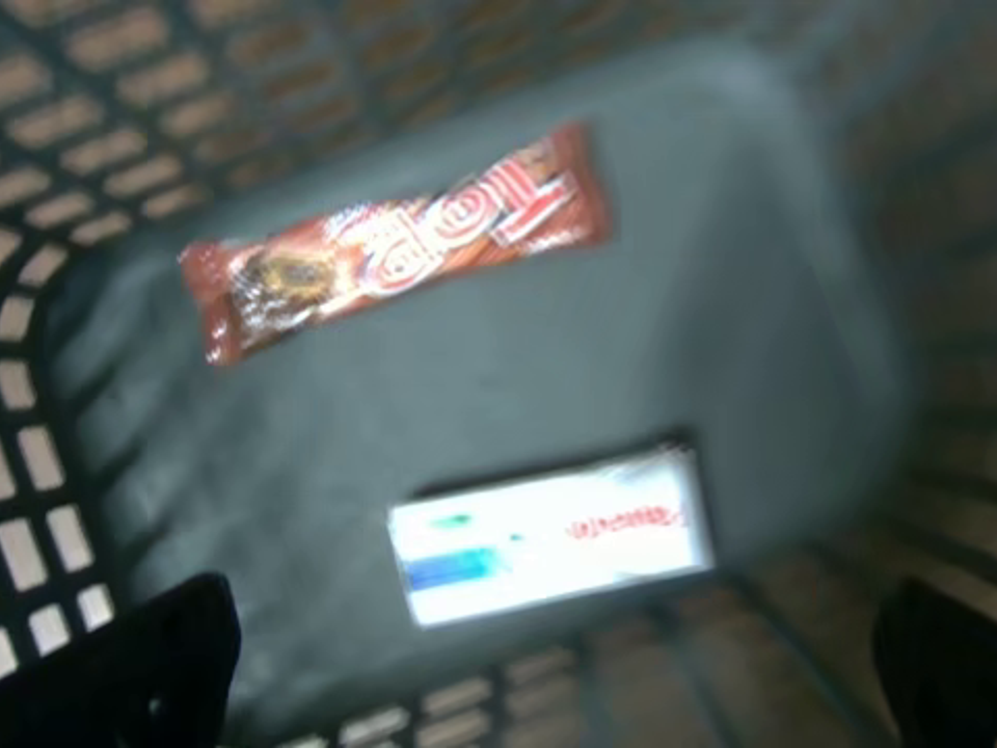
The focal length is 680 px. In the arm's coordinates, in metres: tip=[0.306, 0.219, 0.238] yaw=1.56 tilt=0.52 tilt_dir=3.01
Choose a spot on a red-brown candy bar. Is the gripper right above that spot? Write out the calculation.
Red-brown candy bar: pixel (391, 237)
Going straight down, the gripper lands at: (516, 481)
Offset right in the image: about -0.059 m
Offset up in the image: about 0.109 m
Image right, in the arm's axes = (cos(yaw), sin(yaw)) = (cos(1.56), sin(1.56)) = (0.011, 1.000)
Image up, in the arm's axes = (-sin(yaw), cos(yaw)) = (-1.000, 0.011)
Move = offset right * image right + offset up * image up = -0.059 * (0.011, 1.000) + 0.109 * (-1.000, 0.011) = (-0.110, -0.058) m
Goal = tip + move = (0.306, 0.219) + (-0.110, -0.058) = (0.196, 0.161) m
Distance to move = sqrt((-0.110)^2 + (-0.058)^2) = 0.124 m
Lined up (within 0.02 m)? 0.124 >= 0.02, so no
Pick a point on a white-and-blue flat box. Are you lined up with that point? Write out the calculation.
White-and-blue flat box: pixel (551, 532)
Going straight down, the gripper lands at: (516, 481)
Offset right in the image: about 0.014 m
Offset up in the image: about -0.022 m
Image right, in the arm's axes = (cos(yaw), sin(yaw)) = (cos(1.56), sin(1.56)) = (0.011, 1.000)
Image up, in the arm's axes = (-sin(yaw), cos(yaw)) = (-1.000, 0.011)
Move = offset right * image right + offset up * image up = 0.014 * (0.011, 1.000) + (-0.022) * (-1.000, 0.011) = (0.022, 0.014) m
Goal = tip + move = (0.306, 0.219) + (0.022, 0.014) = (0.328, 0.233) m
Distance to move = sqrt(0.022^2 + 0.014^2) = 0.026 m
Lined up (within 0.02 m)? 0.026 >= 0.02, so no
